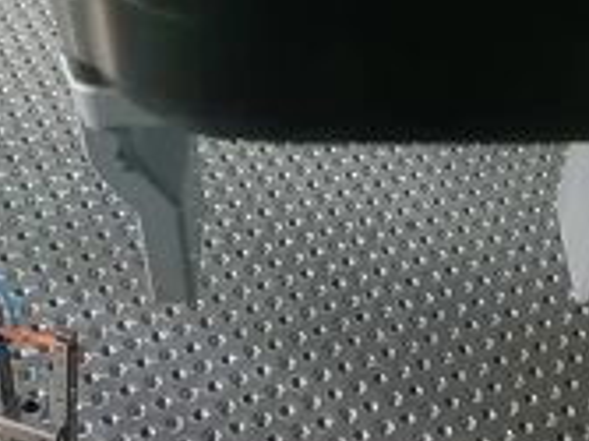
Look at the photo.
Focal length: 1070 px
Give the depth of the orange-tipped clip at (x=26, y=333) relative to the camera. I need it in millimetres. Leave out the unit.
361

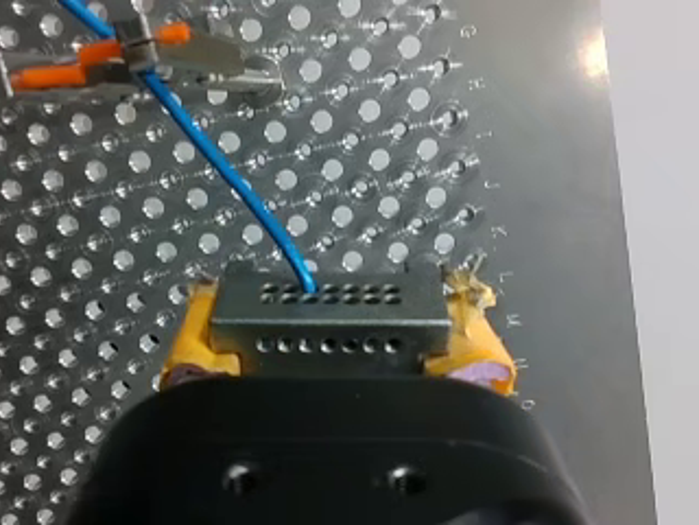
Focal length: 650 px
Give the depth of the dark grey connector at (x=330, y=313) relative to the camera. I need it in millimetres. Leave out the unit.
117

